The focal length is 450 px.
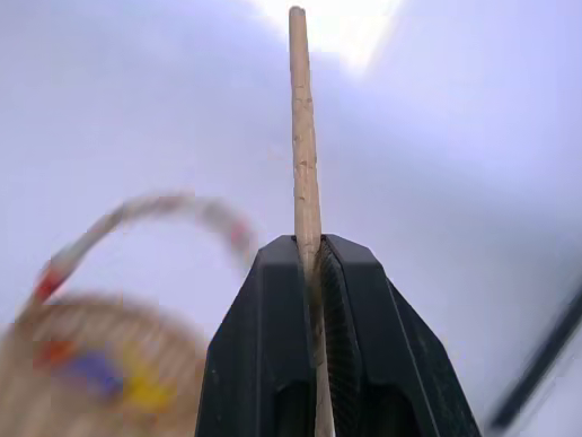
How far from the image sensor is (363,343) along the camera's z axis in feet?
0.214

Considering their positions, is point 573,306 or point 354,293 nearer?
point 354,293

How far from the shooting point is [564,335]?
0.859m

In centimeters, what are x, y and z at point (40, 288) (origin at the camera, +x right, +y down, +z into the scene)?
(-19.5, 5.5, 33.8)

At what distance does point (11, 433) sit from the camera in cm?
32.2

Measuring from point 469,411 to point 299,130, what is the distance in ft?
0.252

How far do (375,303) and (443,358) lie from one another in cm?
1.3

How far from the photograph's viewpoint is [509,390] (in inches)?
35.02

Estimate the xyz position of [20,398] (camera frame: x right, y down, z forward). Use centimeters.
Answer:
(-20.2, 13.5, 32.4)

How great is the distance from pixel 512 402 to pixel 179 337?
71.4 cm

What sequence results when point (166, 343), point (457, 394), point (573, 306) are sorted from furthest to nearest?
point (573, 306) > point (166, 343) > point (457, 394)

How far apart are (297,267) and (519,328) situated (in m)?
0.903

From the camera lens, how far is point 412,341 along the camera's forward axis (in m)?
0.067

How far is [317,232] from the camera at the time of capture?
0.317 feet

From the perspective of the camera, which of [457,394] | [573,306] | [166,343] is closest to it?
[457,394]

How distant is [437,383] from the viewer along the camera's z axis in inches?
2.47

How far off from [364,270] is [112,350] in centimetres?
42.9

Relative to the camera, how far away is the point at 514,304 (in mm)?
833

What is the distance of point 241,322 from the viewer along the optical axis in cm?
6.9

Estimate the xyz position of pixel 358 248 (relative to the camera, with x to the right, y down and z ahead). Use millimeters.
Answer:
(13, 6, 87)

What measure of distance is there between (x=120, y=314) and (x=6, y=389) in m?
0.149

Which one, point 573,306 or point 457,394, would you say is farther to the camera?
point 573,306
